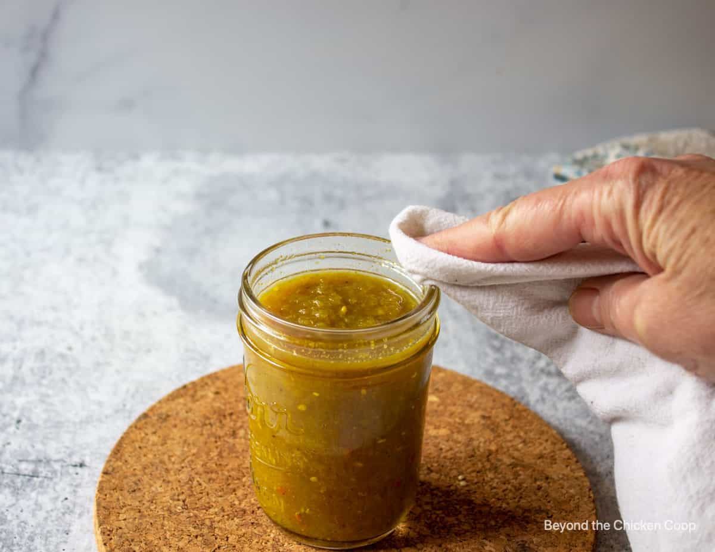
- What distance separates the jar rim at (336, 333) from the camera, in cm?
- 43.6 centimeters
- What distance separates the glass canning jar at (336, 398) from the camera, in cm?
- 44.6 centimeters
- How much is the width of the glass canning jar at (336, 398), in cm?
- 6.6 centimeters
